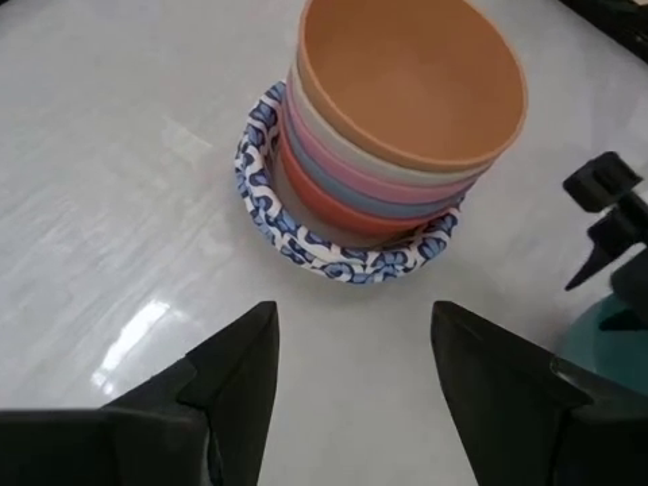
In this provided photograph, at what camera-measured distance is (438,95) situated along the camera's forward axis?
31.5cm

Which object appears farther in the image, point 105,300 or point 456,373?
point 105,300

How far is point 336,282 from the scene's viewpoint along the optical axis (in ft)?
1.214

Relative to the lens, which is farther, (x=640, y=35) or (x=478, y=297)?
(x=640, y=35)

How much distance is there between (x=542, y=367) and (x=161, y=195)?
1.096ft

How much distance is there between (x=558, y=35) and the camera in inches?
23.90

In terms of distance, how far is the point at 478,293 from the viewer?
407 millimetres

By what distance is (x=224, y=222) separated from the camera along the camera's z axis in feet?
1.185

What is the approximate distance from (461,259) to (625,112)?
36.7 centimetres

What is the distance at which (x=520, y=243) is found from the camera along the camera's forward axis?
0.444m

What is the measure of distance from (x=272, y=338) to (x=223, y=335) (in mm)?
13

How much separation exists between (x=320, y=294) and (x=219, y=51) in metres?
0.260

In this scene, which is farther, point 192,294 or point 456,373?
point 192,294

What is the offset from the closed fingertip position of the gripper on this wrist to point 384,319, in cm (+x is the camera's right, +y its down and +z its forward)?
(4.3, 4.4, 26.0)

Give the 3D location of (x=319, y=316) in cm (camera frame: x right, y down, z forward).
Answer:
(-0.4, 6.0, 35.4)

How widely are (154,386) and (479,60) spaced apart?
1.011 feet

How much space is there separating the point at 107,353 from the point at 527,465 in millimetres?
297

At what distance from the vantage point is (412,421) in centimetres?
34.3

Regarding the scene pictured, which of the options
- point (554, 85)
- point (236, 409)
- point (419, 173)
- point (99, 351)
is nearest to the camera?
point (236, 409)

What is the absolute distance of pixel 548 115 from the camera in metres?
0.536

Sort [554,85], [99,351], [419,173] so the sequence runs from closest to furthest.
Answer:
1. [419,173]
2. [99,351]
3. [554,85]

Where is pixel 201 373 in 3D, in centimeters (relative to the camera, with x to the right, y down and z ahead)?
(-2.0, 2.1, 6.9)

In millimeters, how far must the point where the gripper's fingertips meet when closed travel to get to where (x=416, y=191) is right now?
166

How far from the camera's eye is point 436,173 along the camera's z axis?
244mm

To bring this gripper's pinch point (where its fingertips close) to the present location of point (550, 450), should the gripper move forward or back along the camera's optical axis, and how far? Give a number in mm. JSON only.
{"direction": "back", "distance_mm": 48}

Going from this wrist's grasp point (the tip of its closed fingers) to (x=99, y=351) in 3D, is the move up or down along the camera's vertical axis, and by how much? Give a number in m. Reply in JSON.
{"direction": "down", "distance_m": 0.055}

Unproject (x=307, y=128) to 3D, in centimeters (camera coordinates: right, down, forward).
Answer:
(-1.0, -6.8, 26.0)
